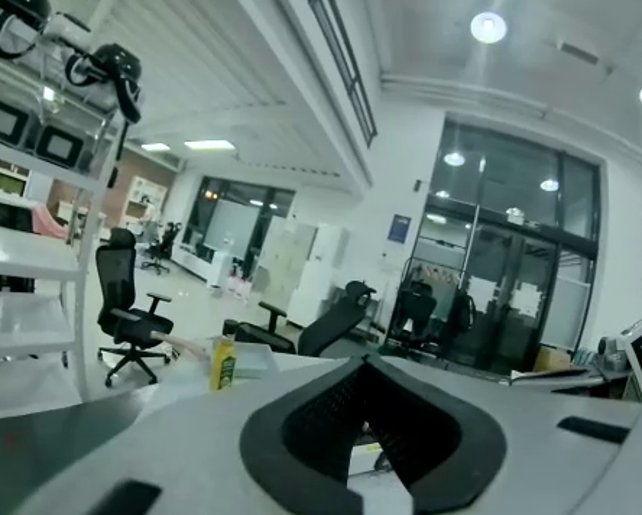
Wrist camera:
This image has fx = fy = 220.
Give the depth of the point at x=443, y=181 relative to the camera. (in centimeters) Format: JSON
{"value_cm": 341}
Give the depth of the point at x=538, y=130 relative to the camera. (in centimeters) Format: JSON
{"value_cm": 247}
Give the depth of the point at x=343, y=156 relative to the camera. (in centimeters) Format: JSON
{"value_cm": 257}
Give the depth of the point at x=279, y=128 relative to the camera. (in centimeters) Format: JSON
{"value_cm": 275}
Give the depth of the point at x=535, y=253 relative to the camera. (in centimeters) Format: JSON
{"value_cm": 267}
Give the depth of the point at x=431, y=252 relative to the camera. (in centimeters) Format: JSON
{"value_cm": 333}
